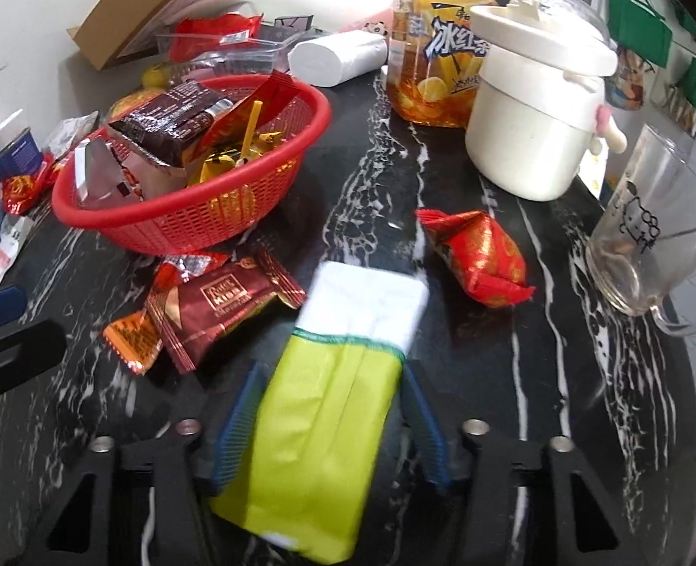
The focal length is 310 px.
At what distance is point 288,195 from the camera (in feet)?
0.628

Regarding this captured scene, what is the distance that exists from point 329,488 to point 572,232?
234 millimetres

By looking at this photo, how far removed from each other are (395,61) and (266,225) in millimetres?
206

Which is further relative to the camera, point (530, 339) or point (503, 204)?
point (503, 204)

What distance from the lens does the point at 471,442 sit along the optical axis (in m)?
0.069

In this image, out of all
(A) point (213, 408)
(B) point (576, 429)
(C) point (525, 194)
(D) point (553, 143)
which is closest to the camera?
(A) point (213, 408)

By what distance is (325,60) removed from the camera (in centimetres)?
29.2

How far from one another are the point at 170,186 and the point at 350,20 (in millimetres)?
455

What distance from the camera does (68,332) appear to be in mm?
123

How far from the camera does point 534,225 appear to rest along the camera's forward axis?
190 millimetres

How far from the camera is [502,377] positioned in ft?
0.413

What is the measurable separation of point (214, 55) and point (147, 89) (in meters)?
0.105

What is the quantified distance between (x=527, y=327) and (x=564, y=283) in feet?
0.171

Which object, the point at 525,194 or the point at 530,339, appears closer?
the point at 530,339

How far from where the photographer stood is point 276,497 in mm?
88

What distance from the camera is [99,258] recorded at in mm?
156

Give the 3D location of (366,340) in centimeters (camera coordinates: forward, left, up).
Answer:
(12.5, -0.8, -2.3)

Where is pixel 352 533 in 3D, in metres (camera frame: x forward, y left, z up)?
(0.082, -0.003, -0.087)

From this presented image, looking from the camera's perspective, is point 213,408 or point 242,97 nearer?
point 213,408

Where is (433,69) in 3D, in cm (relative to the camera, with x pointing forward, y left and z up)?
(21.2, -7.6, 18.3)

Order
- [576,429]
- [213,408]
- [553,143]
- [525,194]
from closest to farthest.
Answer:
[213,408] → [576,429] → [553,143] → [525,194]

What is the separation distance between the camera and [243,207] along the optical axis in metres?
0.136

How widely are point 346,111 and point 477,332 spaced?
0.809 ft
